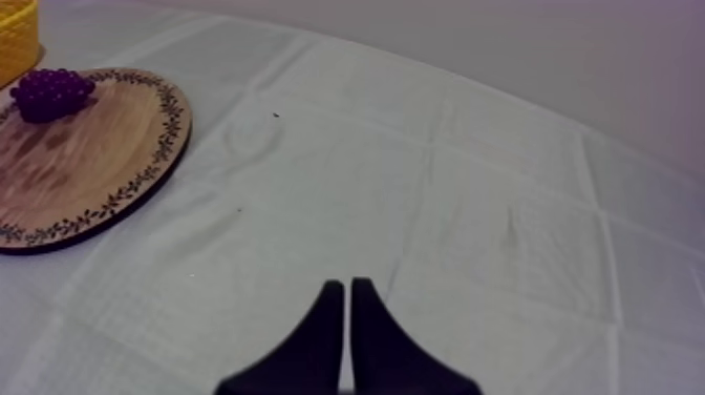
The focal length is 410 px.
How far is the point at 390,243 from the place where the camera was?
1.114 ft

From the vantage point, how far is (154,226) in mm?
293

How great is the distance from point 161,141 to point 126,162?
0.040 metres

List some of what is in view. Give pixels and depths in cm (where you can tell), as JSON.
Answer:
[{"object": "basket", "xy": [19, 32]}, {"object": "board", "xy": [94, 168], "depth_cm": 31.1}, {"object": "grapes", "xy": [48, 92], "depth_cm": 32.2}]

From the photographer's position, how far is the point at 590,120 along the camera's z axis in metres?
0.579

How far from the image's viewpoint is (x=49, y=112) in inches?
13.04

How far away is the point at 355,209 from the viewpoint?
0.357 meters

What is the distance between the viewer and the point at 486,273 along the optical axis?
0.339m

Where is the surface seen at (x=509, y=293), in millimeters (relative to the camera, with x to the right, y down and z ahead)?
(125, 81, 329)

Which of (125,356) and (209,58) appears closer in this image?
(125,356)

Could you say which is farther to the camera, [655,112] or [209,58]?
[655,112]

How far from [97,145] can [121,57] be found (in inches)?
7.68

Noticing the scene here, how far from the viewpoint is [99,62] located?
1.427 ft

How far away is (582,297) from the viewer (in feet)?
1.120

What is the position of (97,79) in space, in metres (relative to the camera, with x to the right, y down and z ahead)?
(-0.321, -0.144, 0.398)

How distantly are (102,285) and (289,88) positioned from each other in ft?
1.011

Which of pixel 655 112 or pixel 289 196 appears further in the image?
pixel 655 112

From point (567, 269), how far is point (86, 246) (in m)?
0.428
